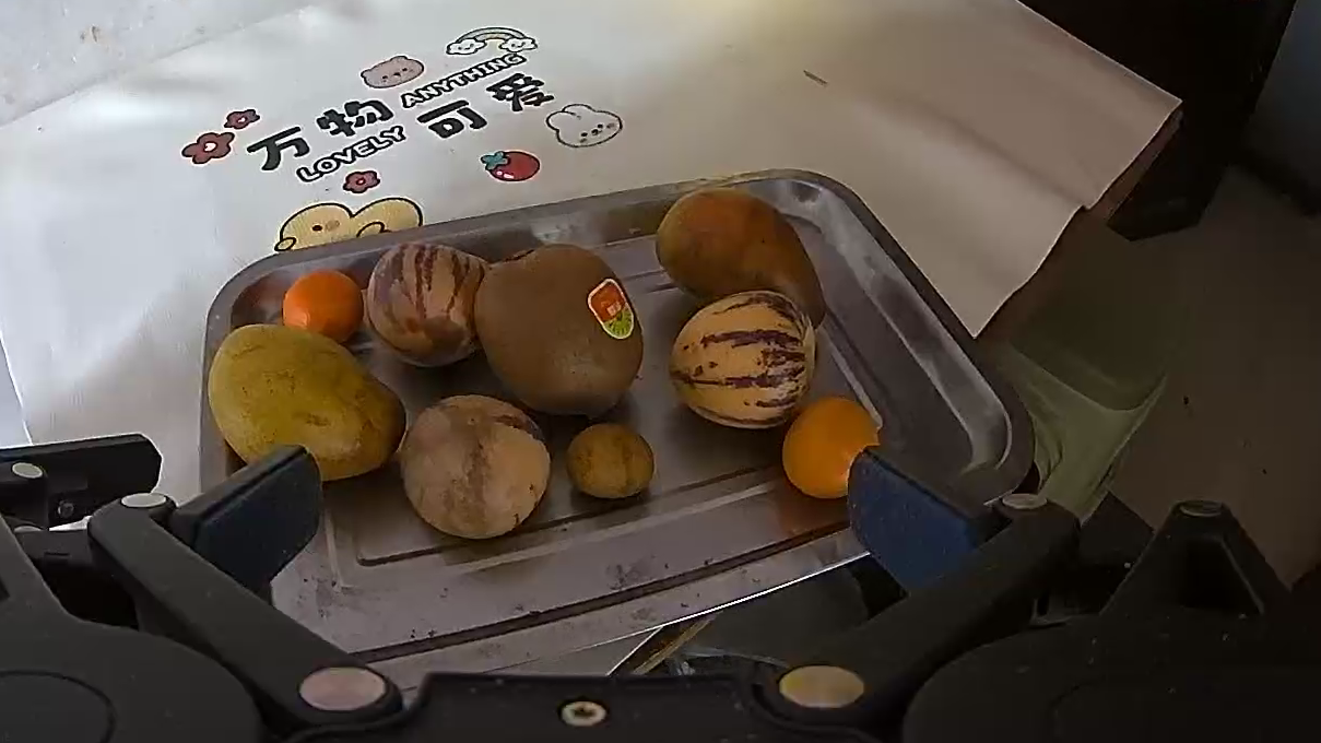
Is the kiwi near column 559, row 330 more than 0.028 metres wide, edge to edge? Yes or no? Yes.
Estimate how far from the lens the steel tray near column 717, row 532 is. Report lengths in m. The steel tray near column 717, row 532 sits about 0.267 metres away.
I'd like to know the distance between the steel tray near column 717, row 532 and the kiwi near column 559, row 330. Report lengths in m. approx 0.089 metres
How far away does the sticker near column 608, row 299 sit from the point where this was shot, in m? I'd say 0.288 metres.
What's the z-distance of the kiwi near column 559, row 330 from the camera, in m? Maybe 0.283 metres.
